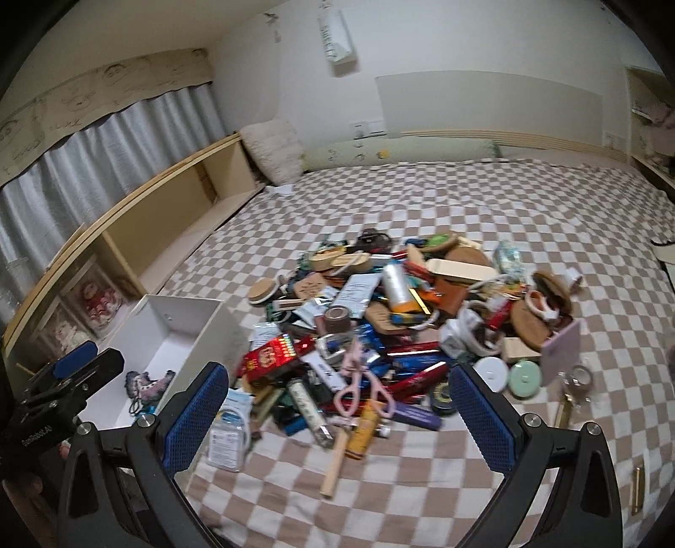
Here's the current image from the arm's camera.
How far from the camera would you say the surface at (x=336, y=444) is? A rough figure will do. 11 in
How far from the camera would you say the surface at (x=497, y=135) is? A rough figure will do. 34 in
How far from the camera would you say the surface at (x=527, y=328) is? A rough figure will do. 12 in
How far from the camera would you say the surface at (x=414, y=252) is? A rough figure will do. 19 in
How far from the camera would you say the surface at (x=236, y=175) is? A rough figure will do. 41 in
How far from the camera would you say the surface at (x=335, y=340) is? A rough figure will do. 15 in
